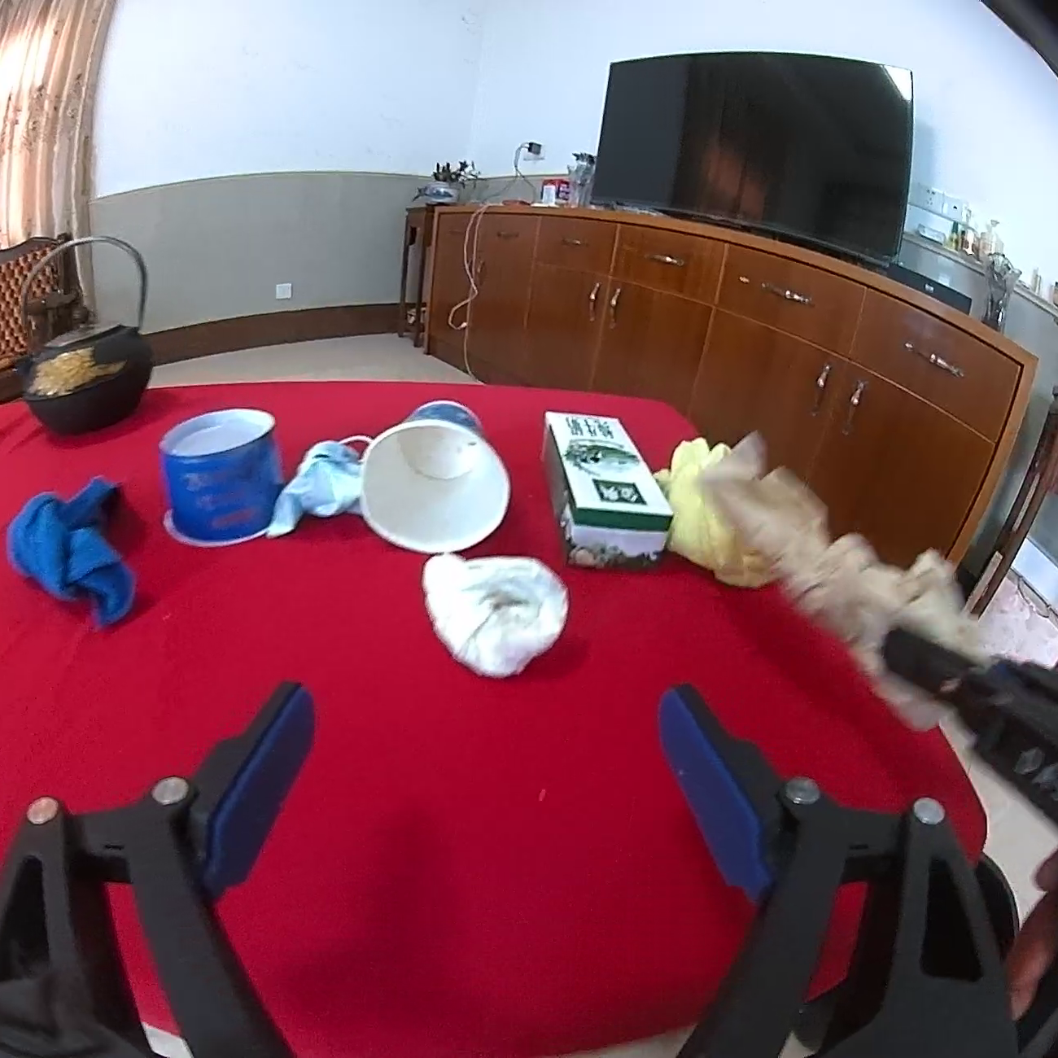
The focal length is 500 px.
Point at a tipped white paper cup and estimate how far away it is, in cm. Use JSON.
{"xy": [435, 488], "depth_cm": 24.4}
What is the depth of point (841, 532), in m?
0.918
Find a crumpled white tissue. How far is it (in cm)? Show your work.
Location: (496, 609)
Endpoints: (427, 613), (566, 620)
Span in the image = √((566 - 427)² + (620 - 613)²) = 139 px
Real span ≈ 5.5 cm
Depth = focal length × real span / span in the image = 500 × 5.5 / 139 = 19.8 cm
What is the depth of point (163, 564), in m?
0.228
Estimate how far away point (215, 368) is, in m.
2.005
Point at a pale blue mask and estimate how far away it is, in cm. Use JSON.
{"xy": [316, 483], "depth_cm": 25.2}
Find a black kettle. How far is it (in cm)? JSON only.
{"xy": [85, 375], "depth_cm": 31.7}
